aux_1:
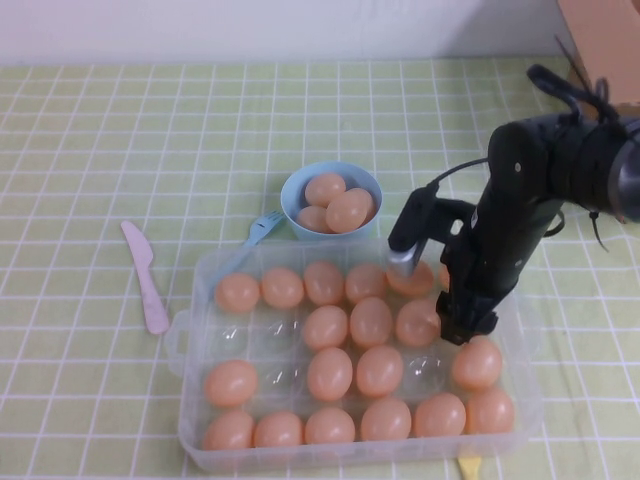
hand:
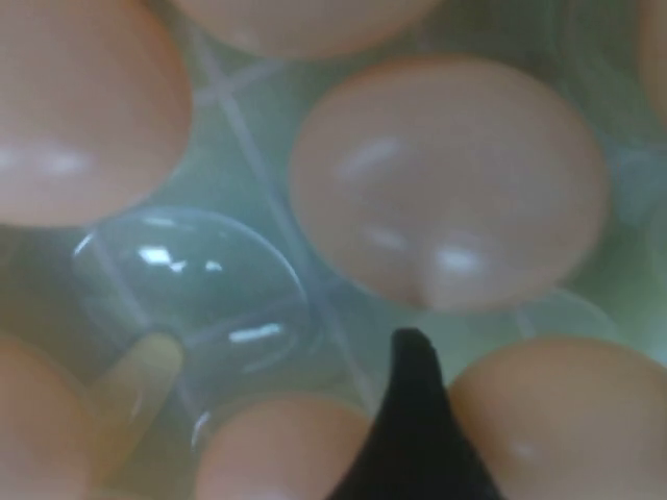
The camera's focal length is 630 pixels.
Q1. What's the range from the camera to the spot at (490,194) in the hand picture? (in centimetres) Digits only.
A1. 11.9

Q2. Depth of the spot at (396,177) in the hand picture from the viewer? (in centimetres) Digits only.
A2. 12.0

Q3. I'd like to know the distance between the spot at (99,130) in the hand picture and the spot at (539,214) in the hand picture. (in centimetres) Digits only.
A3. 8.5

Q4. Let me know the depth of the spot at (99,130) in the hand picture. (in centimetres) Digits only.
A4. 11.9

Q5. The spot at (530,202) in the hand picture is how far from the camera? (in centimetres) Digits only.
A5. 12.0

